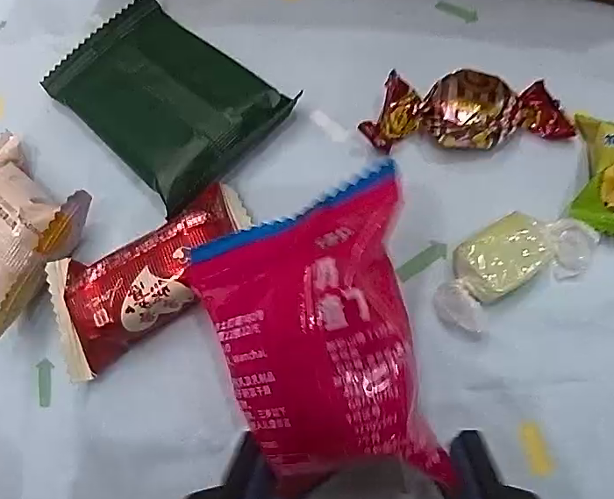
Out of the surface at 373,201 and the surface at 569,213, closest to the camera is the surface at 373,201.
Out of the surface at 591,113 and the surface at 298,460, closest to the camera is the surface at 298,460.
The z-distance from the camera to the surface at 190,310 is 150 mm.
The surface at 197,456 sits 136 mm from the camera.
The surface at 483,294 lies at roughly 132 mm from the camera.
